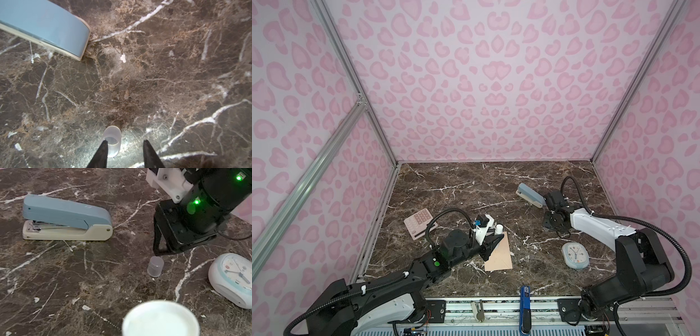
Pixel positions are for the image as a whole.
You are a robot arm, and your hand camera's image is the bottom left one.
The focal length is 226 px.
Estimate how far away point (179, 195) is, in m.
0.32
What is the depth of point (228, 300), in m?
0.40
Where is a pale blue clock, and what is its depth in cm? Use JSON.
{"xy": [238, 281], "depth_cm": 39.1}
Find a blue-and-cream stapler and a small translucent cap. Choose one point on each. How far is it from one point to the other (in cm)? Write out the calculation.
Blue-and-cream stapler: pixel (67, 218), depth ≈ 38.6 cm
Small translucent cap: pixel (155, 267), depth ≈ 39.1 cm
Difference in the image plane ≈ 16.9 cm
Depth difference = 39.1 − 38.6 = 0.5 cm
Total distance = √(difference in the image plane² + depth difference²) = √(16.9² + 0.5²) = 16.9 cm
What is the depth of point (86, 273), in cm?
37.1
